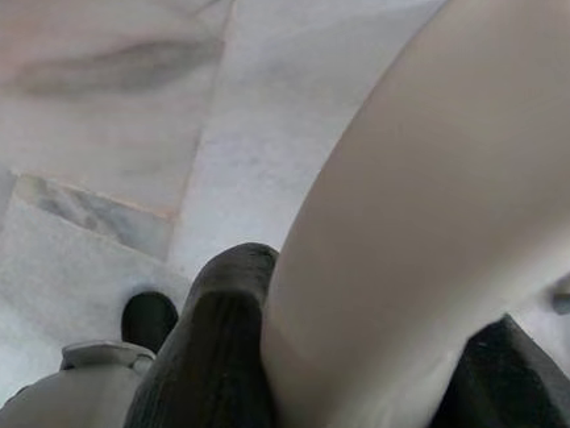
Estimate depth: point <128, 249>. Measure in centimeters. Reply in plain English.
Its depth is about 62.3cm.
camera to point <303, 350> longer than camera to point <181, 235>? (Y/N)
N
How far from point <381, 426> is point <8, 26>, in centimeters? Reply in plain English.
67.8cm or so.
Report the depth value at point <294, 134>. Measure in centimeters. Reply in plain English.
The camera is 65.9cm from point <294, 134>.
